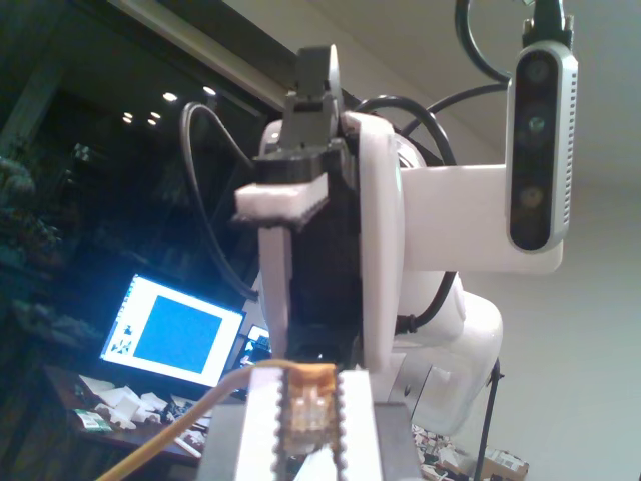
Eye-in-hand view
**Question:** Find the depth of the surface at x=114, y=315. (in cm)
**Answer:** I'd say 214 centimetres.

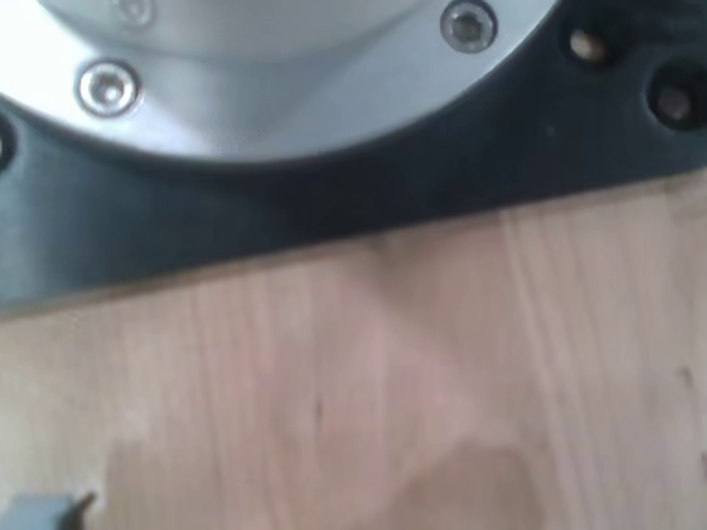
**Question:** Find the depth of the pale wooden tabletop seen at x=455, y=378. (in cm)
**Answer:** I'd say 18 centimetres.

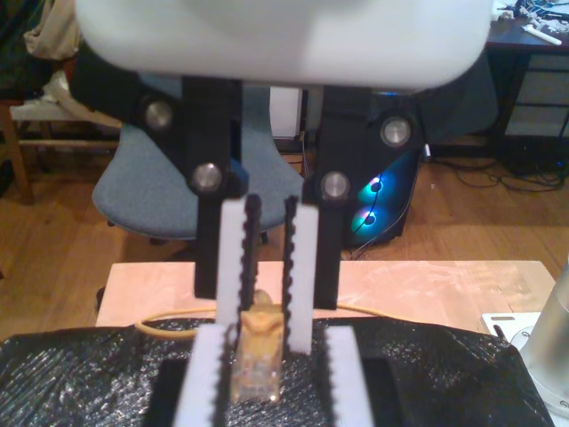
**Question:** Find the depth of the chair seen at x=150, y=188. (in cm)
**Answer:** I'd say 134 centimetres.

